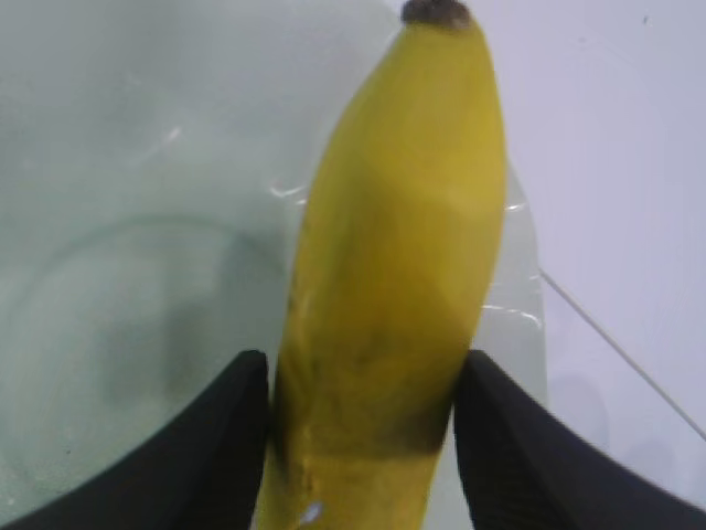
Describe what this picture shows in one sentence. A pair of dark gripper fingers is around a yellow banana above a clear, rounded dish on a pale surface.
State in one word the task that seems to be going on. Grasping
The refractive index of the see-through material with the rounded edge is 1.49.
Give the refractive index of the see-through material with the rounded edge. It is 1.49.
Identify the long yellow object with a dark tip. It is a banana.
Please report the distance between the lens and the banana located at column 391, row 276. Give it in mm. Reply in plain English. The range from the camera to the banana located at column 391, row 276 is 92 mm.
